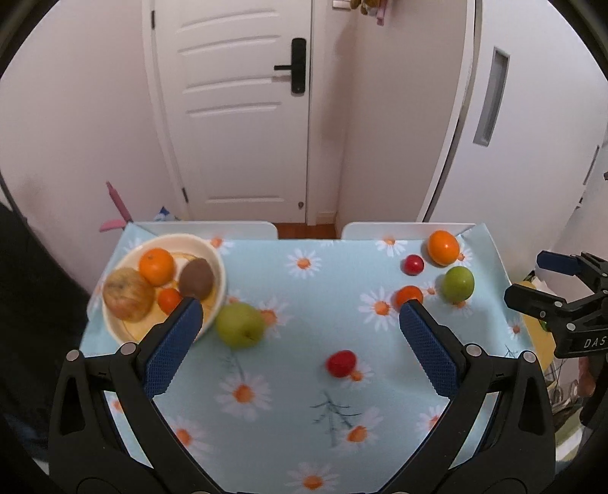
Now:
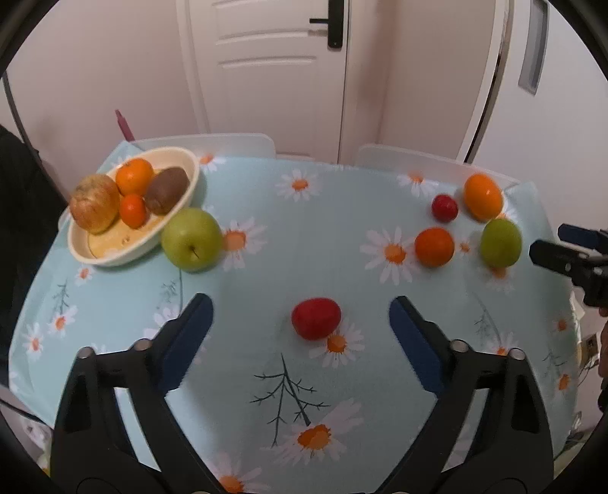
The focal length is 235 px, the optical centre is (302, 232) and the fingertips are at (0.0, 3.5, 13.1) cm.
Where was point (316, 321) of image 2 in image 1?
[344, 366]
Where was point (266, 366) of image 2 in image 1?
[315, 399]
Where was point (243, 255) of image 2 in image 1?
[277, 328]
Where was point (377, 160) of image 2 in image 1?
[359, 233]
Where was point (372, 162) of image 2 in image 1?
[355, 235]
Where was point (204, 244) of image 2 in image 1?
[256, 330]
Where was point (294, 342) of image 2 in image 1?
[330, 380]
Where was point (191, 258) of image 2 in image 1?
[246, 341]
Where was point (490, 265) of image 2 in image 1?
[452, 301]
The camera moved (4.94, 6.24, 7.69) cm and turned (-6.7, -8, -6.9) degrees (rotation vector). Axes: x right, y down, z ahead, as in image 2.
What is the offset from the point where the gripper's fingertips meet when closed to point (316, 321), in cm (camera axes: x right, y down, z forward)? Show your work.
Same point in image 1: (344, 366)
Lens distortion: too large to triangulate
Estimated depth ≈ 14.4 cm
Right of the camera ≈ 0.9 cm
Down from the camera ≈ 5.8 cm
From the fingertips = (right, down, depth) - fingertips = (0.9, 5.8, 14.4) - (0.0, 3.5, 13.1) = (0.9, 2.3, 1.3) cm
Would the fingertips close on that exact spot? no
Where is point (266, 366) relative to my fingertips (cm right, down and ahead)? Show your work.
Same point in image 1: (315, 399)
Lens distortion: large, but it mostly cancels out here
Without the rotation = (315, 399) rotated by (6.7, 8, 6.9) degrees = (329, 364)
Shift in x = 329 - 266 = 63 px
Pixels from centre = 329 - 302 = 27 px
Depth = (focal length · move right - pixels from centre · move ahead) / shift = (235 · 4.94 - 27 · 7.69) / 63 = (1160.9 - 207.63) / 63 = 953.27 / 63 = 15.1 cm
Right of the camera ≈ -2.7 cm
Down from the camera ≈ 9.9 cm
From the fingertips = (right, down, depth) - fingertips = (-2.7, 9.9, 15.1) - (0.0, 3.5, 13.1) = (-2.7, 6.4, 2.0) cm
Would the fingertips close on that exact spot? no
